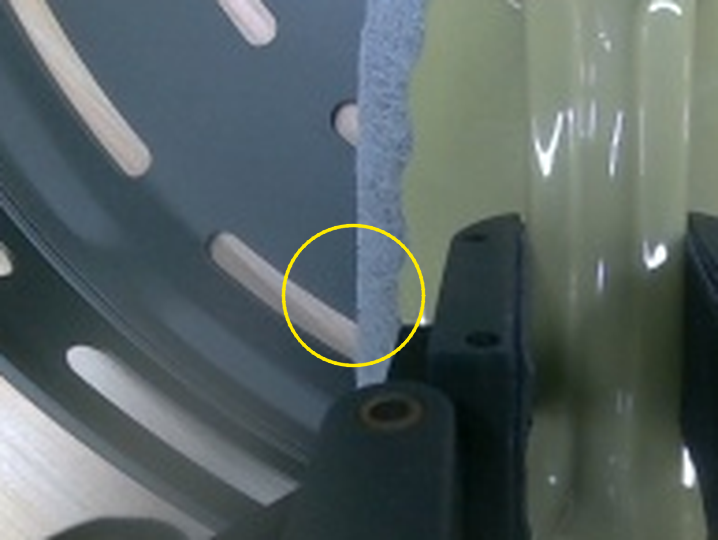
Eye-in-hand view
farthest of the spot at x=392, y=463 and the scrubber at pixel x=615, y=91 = scrubber at pixel x=615, y=91
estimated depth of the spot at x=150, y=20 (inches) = 7.3
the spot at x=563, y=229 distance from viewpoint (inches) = 3.7
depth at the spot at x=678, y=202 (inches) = 3.6
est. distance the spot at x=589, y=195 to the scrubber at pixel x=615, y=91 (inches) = 0.5
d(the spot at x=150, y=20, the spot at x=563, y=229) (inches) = 4.9
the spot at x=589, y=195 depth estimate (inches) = 3.6
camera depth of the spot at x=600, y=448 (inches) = 3.7
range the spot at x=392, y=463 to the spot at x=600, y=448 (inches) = 1.5
